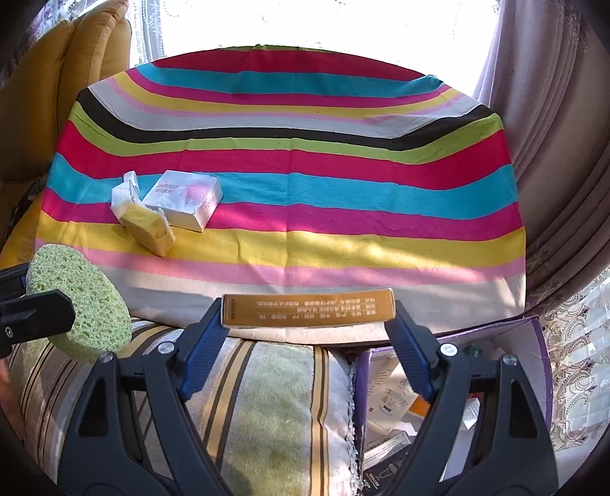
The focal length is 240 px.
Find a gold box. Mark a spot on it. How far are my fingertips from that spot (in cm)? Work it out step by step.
Where the fingertips would meet: at (310, 302), depth ≈ 12.9 cm
Gold box: at (307, 313), depth ≈ 9.8 cm
Forward = object depth − fingertip depth = 9.8 − 12.9 = -3.1 cm
Right of the fingertips ≈ -0.2 cm
Down from the fingertips ≈ -0.4 cm
Distance = √(forward² + right² + down²) = √((-3.1)² + (-0.2)² + (-0.4)²) = 3.1 cm
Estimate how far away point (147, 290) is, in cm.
20.3
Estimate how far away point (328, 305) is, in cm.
10.0
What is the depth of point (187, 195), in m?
0.242
